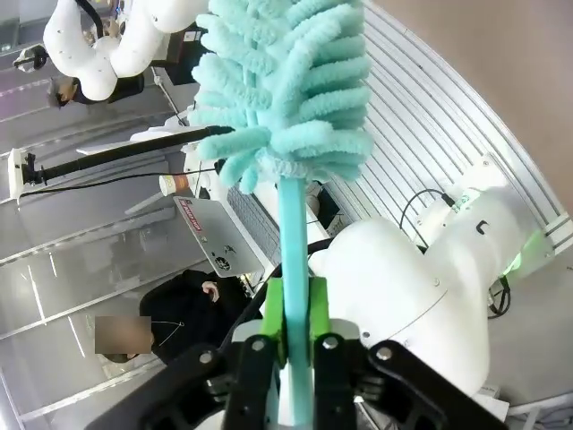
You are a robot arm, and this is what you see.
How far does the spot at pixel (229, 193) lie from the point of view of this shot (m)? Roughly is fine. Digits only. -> 1.0
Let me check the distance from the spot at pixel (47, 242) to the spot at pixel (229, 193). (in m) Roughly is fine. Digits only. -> 2.6
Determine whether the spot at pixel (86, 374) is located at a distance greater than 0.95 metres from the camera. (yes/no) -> Yes
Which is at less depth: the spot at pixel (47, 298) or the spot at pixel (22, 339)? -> spot at pixel (22, 339)
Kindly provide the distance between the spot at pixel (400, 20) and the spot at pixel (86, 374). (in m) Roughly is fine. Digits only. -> 2.9
